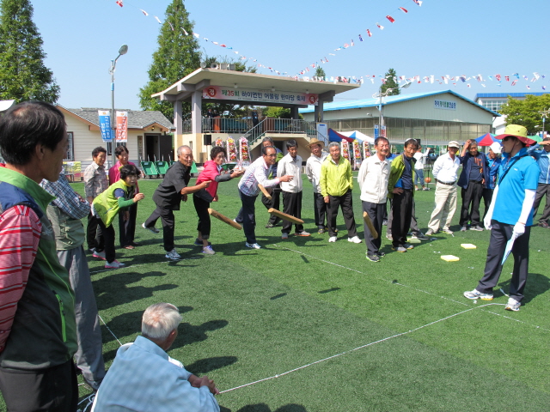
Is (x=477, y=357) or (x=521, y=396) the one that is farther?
(x=477, y=357)

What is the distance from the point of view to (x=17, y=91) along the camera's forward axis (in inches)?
1054

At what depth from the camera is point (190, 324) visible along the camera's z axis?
4473mm

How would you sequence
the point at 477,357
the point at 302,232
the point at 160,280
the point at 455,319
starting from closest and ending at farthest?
the point at 477,357 → the point at 455,319 → the point at 160,280 → the point at 302,232

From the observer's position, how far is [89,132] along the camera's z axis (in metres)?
29.1

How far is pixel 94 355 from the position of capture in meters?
3.24

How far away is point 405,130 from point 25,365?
4876 centimetres

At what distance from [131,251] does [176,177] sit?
193 cm

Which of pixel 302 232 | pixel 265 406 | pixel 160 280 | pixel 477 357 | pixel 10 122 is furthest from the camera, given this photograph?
pixel 302 232

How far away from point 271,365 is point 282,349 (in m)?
0.29

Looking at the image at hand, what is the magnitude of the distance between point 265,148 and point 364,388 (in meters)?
5.31

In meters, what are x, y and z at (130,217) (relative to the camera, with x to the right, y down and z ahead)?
(-2.72, 0.22, 7.82)

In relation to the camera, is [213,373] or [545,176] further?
[545,176]

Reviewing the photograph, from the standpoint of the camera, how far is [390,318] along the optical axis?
15.1 feet

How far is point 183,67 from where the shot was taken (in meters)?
40.9

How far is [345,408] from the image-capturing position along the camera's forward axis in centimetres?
300

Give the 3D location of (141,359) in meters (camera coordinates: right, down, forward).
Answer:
(-0.59, 0.67, 1.83)

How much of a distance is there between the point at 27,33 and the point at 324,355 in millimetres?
32221

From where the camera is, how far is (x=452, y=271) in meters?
6.38

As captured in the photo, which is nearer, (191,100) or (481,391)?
(481,391)

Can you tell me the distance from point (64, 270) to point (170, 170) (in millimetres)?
4982

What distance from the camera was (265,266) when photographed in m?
6.69

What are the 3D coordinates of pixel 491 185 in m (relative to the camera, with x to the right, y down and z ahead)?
(5.18, -0.48, 9.93)
